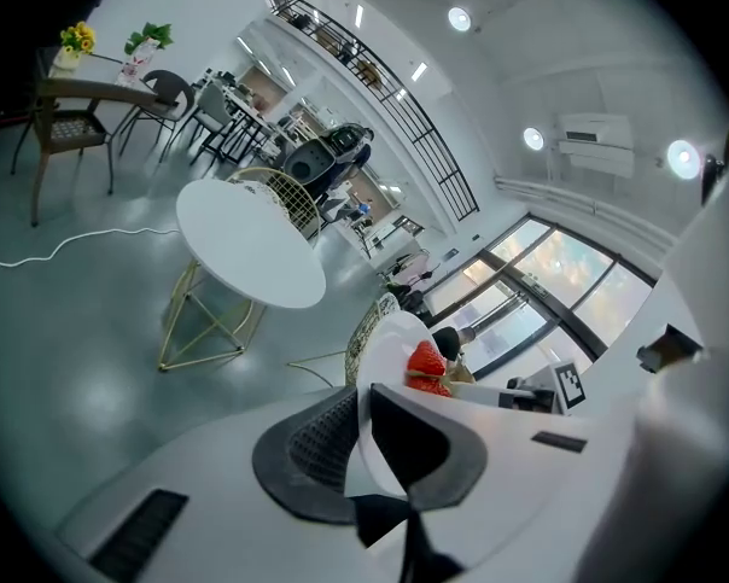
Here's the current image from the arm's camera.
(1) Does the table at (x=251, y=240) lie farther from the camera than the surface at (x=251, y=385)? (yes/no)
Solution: No.
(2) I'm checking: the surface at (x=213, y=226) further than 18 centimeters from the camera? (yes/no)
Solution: Yes.
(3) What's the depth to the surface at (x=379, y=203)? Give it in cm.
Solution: 540.5 centimeters.
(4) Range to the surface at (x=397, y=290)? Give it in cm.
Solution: 461.8 centimeters.
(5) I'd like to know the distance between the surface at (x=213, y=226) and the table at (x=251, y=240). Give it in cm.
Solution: 11.6 centimeters.
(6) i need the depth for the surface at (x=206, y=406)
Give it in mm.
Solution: 561 millimeters.
